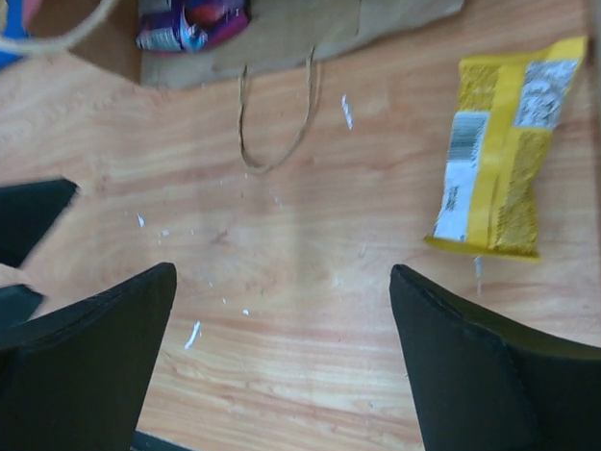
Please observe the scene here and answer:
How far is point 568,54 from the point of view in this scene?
0.20 m

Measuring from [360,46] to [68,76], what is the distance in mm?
411

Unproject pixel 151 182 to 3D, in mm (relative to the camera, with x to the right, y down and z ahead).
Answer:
(-159, -46, 396)

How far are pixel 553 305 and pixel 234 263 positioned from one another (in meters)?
0.24

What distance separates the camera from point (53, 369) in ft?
0.25

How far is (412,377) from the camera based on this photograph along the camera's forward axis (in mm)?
123

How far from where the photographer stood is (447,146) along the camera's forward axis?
246 mm

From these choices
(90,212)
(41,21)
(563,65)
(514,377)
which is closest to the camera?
(514,377)

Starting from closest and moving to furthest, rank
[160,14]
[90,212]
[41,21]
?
[41,21], [160,14], [90,212]

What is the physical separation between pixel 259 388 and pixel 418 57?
0.944ft

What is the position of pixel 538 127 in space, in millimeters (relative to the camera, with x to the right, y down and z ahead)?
(129, -53, 201)

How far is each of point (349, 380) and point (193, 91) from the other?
0.979ft

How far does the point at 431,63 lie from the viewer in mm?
252

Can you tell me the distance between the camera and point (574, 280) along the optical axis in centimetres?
21.0

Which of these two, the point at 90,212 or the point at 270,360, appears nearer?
the point at 270,360

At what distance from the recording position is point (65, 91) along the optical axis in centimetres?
48.8

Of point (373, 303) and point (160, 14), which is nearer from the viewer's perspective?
point (373, 303)

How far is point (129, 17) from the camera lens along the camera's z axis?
358mm

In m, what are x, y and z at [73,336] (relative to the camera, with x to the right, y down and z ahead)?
(-0.050, 0.025, 0.082)

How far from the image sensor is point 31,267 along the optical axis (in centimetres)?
52.5

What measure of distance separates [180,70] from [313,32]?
6.00 inches

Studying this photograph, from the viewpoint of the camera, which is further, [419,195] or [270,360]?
[270,360]

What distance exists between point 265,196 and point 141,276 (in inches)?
7.90
